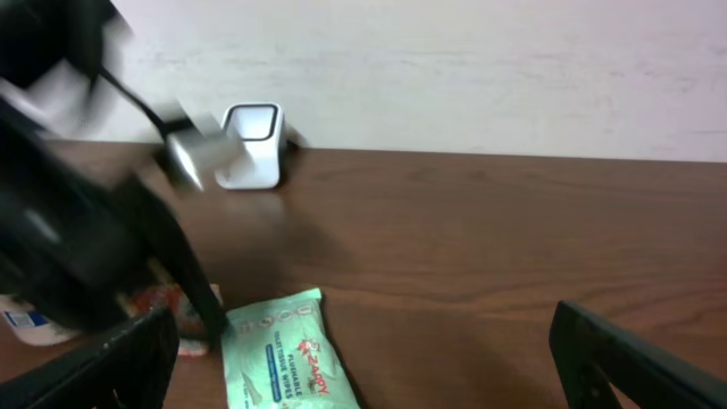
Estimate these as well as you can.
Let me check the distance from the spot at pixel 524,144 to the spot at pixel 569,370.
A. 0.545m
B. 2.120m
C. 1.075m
A. 0.545m

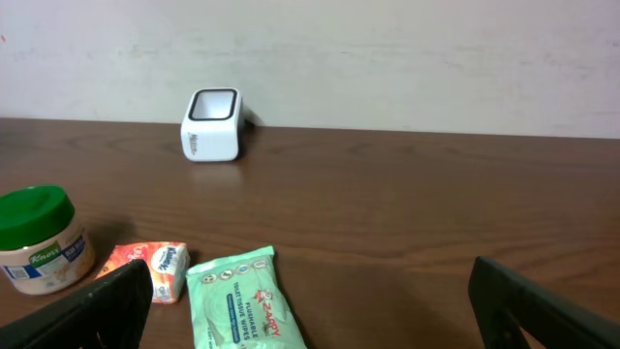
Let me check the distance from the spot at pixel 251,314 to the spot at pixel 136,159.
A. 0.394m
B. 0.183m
A. 0.394m

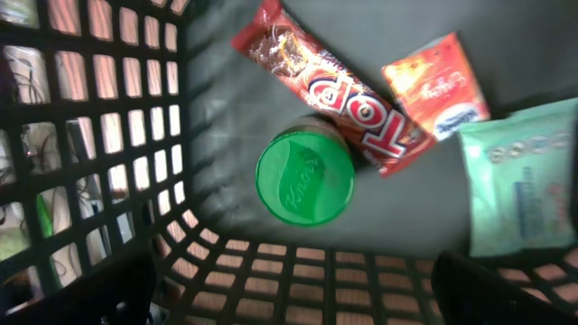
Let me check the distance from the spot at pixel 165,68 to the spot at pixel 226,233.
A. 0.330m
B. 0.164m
B. 0.164m

